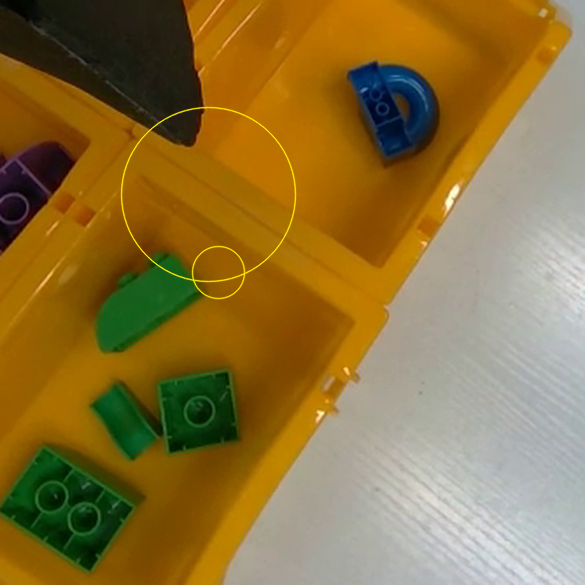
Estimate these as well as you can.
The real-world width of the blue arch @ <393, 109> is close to 3.7 cm.
